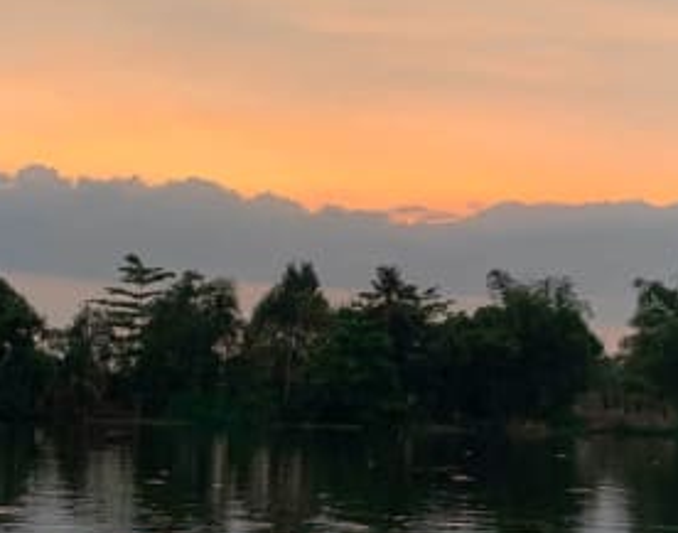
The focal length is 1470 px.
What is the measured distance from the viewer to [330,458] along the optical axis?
7606cm

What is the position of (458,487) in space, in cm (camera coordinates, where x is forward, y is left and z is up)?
(5617, -458, -854)

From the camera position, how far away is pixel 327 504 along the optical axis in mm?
46889

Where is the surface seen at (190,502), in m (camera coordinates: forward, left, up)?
(47.04, 4.70, -7.52)

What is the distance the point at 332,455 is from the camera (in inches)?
3097

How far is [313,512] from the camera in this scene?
44239mm

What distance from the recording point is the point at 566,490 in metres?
57.3

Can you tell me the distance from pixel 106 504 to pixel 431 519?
1001 cm

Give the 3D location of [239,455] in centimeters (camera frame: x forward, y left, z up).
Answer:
(7750, 518, -996)

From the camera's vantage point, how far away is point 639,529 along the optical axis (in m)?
41.1

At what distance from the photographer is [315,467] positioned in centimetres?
6691

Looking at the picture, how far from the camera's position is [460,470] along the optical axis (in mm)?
68265

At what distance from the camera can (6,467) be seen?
62.1m
